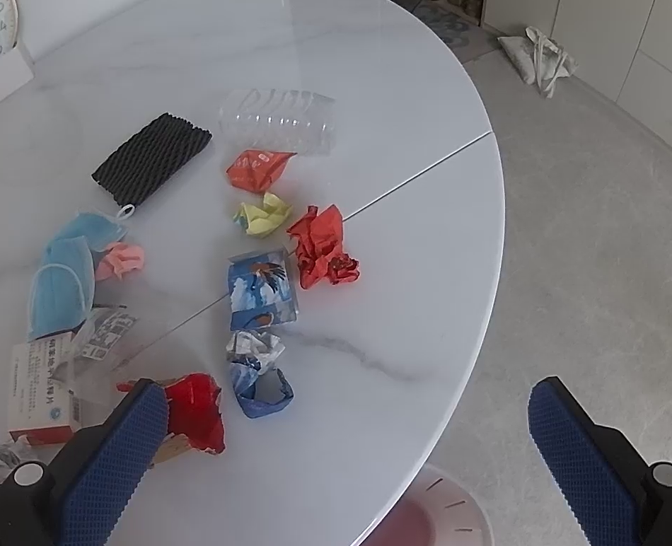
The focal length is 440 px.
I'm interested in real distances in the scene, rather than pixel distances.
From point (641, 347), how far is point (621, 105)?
3.518ft

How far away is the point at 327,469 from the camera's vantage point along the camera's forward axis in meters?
0.296

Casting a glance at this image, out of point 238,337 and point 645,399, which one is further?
point 645,399

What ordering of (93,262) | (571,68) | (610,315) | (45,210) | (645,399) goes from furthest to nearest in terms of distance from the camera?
1. (571,68)
2. (610,315)
3. (645,399)
4. (45,210)
5. (93,262)

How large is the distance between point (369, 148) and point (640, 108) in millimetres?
1612

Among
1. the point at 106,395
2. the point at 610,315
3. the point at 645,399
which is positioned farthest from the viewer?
the point at 610,315

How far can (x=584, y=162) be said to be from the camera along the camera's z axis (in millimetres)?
1365

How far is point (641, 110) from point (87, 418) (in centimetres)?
196.7

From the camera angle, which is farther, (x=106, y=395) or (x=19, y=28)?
(x=19, y=28)

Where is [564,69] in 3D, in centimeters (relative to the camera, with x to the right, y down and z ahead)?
(99.0, -87.8, 156.0)

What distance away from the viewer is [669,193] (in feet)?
4.138

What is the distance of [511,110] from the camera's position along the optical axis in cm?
152.4

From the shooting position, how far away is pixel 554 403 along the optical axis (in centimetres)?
9.2

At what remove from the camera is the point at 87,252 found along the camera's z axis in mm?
369

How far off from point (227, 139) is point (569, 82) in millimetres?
1755

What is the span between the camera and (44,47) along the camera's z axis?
0.691m

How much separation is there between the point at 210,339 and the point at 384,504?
0.193m

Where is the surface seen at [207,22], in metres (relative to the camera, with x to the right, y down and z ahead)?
(-0.228, -0.437, 0.652)

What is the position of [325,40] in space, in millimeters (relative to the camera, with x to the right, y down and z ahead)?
(-17, -337, 573)

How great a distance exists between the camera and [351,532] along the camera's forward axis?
10.69 inches

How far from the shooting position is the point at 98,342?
303 mm

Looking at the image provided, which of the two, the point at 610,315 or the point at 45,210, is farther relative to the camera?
the point at 610,315

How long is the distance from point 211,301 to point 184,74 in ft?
1.260
